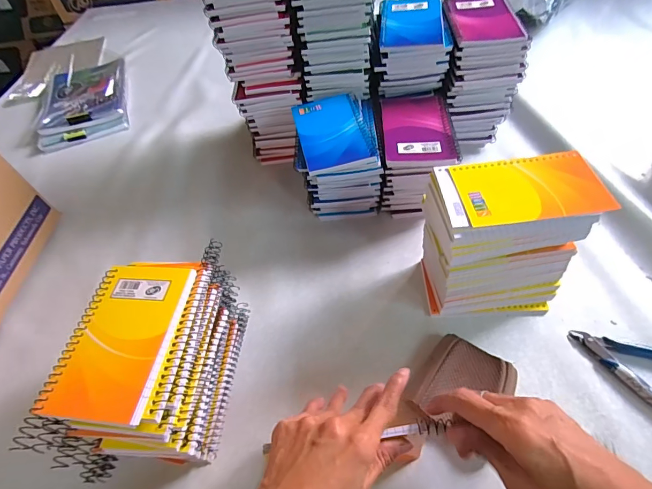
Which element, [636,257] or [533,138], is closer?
[636,257]

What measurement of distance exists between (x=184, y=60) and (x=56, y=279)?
0.60 meters

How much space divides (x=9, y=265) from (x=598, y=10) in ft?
3.87

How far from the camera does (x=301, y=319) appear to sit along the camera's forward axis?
1.472 ft

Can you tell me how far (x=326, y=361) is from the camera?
16.33 inches

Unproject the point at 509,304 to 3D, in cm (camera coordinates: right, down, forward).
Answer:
(20.7, 6.7, 43.0)

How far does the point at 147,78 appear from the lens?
2.729 ft

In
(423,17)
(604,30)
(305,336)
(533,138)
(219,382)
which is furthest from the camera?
(604,30)

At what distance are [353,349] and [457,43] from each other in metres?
0.40

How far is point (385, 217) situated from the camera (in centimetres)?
53.9

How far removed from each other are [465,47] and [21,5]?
2.46 m

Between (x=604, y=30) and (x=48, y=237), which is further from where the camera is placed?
(x=604, y=30)

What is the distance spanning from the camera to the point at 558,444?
0.786ft

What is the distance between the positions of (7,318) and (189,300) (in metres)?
0.32

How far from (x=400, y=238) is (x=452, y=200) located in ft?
0.55

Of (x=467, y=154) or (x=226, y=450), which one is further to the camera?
(x=467, y=154)

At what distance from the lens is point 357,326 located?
1.445 ft

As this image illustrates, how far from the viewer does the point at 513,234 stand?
344 millimetres

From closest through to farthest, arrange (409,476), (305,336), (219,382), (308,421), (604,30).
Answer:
(308,421) < (409,476) < (219,382) < (305,336) < (604,30)

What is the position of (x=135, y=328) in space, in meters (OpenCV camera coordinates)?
(-0.155, 0.069, 0.311)

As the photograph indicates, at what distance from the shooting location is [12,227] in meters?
0.50

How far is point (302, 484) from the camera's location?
248mm

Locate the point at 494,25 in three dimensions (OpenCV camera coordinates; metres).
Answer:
(0.222, -0.289, 0.502)
